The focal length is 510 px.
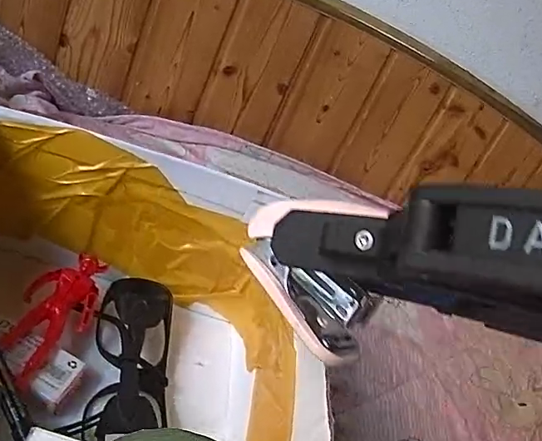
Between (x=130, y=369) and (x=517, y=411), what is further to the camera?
(x=517, y=411)

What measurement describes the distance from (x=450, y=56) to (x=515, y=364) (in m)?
0.380

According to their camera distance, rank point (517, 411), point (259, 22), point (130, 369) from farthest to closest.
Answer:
point (259, 22), point (517, 411), point (130, 369)

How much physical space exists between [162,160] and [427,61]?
41.6cm

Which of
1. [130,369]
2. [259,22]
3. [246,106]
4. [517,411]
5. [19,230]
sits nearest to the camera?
[130,369]

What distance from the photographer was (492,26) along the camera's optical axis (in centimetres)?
57.4

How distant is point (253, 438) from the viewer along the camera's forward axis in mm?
269

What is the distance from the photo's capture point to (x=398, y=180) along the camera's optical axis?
687mm

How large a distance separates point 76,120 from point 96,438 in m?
0.415

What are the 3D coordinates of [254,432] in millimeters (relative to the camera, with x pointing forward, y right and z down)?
(274, -7, 120)

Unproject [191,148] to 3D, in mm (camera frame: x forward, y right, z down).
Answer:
(600, -91, -87)

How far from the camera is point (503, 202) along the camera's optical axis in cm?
8.9

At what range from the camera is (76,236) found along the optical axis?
0.348 meters

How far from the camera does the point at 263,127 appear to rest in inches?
25.07

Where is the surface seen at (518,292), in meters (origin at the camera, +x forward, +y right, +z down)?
(0.088, 0.047, 0.010)

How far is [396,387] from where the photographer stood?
0.430 metres

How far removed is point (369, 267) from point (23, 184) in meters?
0.267

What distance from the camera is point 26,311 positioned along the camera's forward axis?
30.8 cm

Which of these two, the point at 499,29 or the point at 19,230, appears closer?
the point at 19,230

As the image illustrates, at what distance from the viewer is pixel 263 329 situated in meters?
0.339

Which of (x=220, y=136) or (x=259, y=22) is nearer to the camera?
(x=259, y=22)

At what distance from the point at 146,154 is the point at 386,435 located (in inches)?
10.98

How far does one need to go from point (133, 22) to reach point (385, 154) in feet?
1.144
